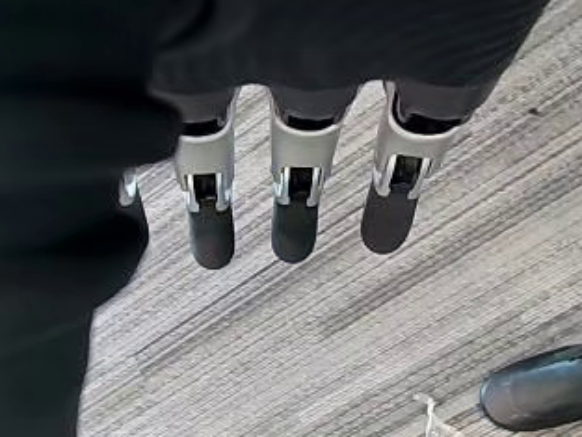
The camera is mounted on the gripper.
The distance between the camera and the spot at (419,281) comes out to 58.6 cm.
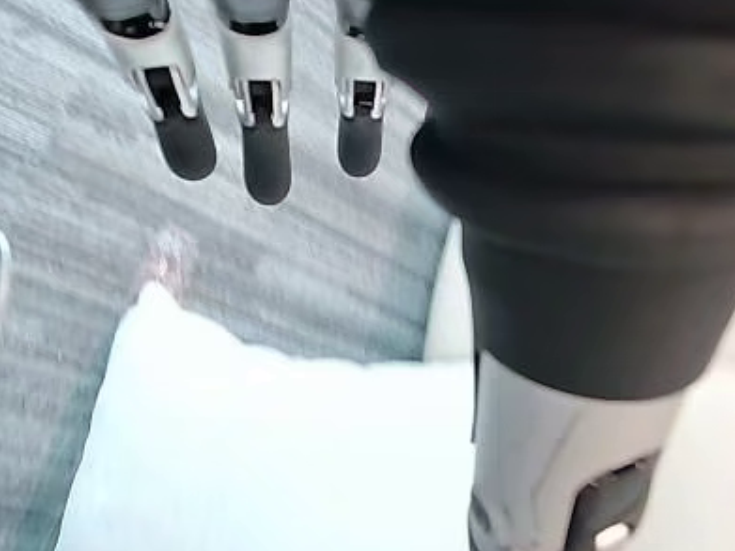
The distance between the camera and the spot at (299,175) comes out to 61.1 cm.
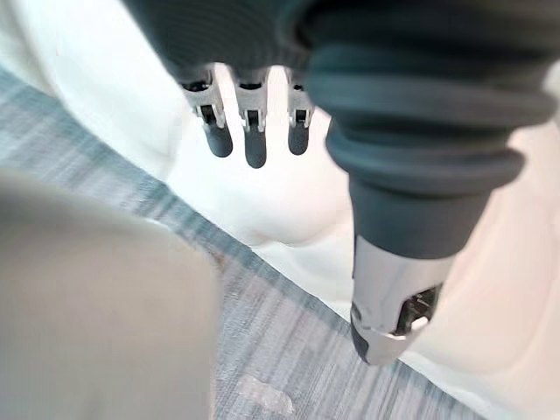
The distance between the camera and the spot at (100,380) comes out to 9.3 cm.
